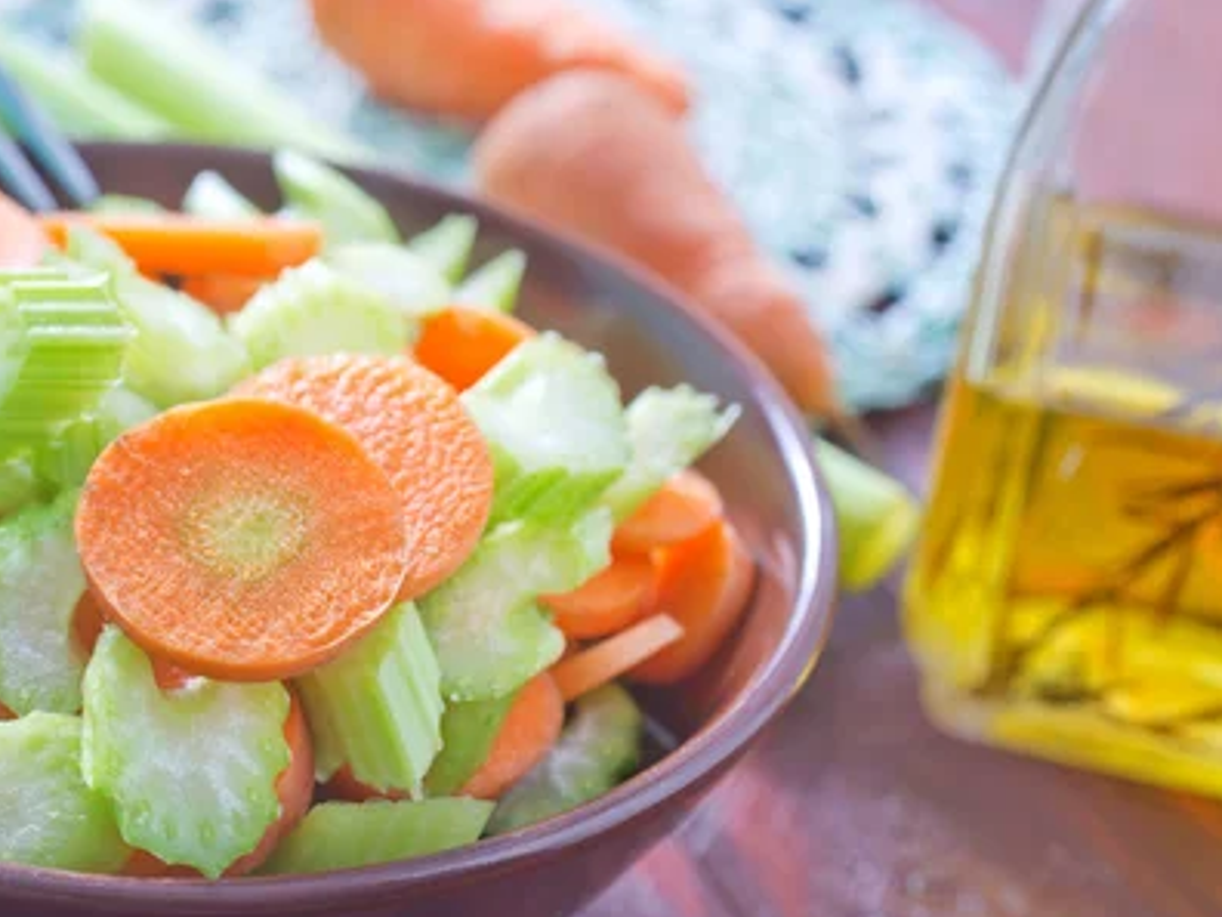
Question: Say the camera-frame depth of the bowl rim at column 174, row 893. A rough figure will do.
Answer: About 281 millimeters

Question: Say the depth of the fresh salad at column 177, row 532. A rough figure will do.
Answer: About 308 millimeters

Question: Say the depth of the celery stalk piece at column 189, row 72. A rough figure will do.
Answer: About 518 millimeters

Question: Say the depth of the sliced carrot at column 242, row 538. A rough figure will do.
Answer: About 310 millimeters

